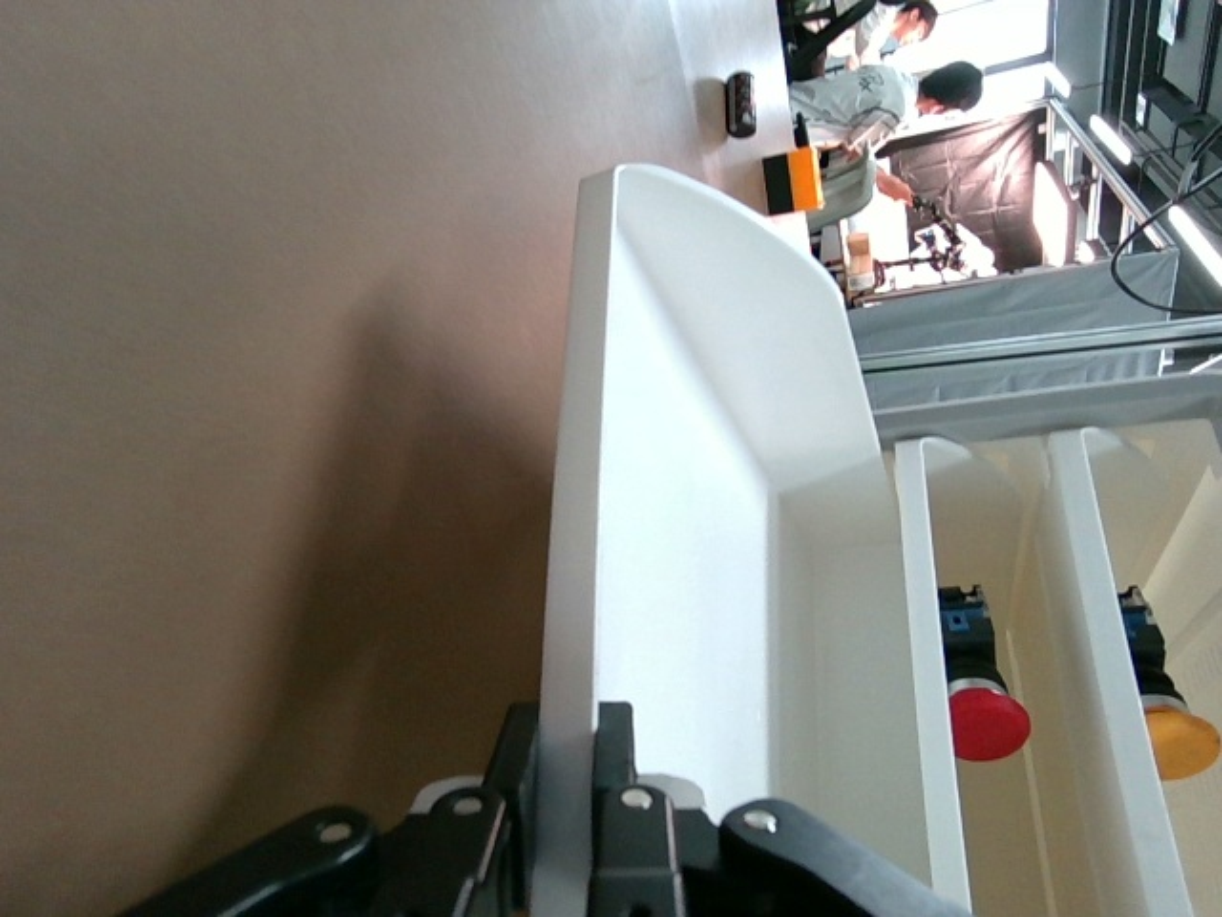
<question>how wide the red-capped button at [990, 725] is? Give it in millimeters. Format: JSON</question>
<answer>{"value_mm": 30}</answer>
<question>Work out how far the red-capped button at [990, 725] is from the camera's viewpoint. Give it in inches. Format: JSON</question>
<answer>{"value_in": 11.7}</answer>
